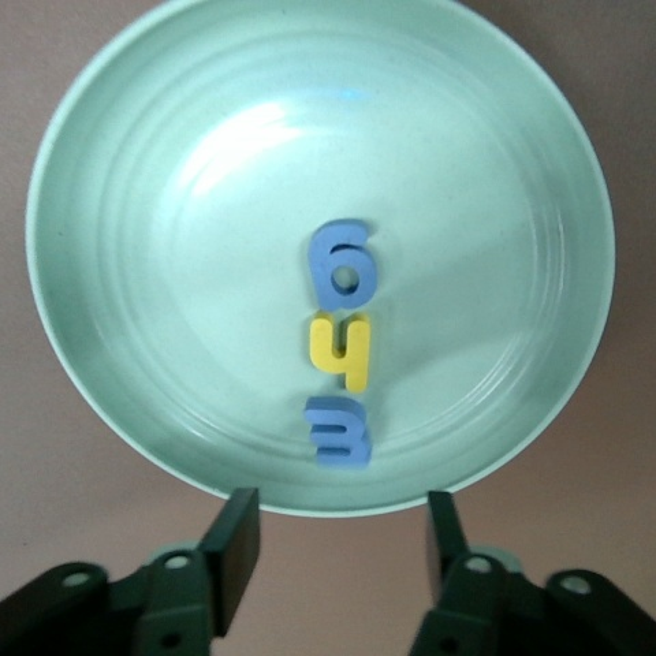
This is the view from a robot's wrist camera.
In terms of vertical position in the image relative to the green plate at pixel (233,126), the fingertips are further down.
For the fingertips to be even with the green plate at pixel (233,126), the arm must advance 2.5 centimeters.
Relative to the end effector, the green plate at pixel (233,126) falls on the left.
